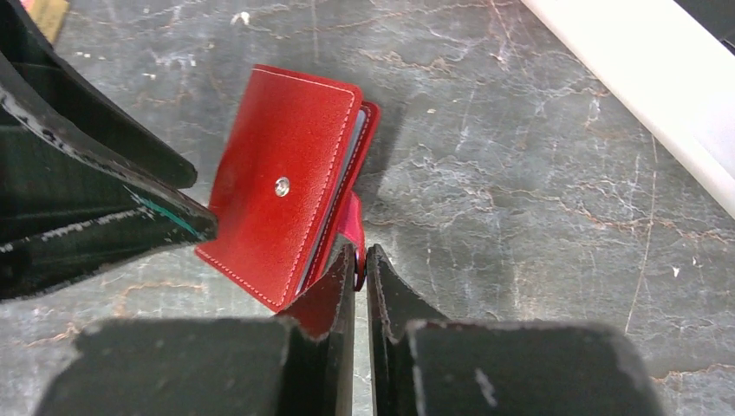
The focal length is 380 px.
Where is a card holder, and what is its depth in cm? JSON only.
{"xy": [304, 120], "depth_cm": 16.7}
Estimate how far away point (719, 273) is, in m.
0.144
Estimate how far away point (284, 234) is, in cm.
16.8
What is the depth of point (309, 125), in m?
0.165
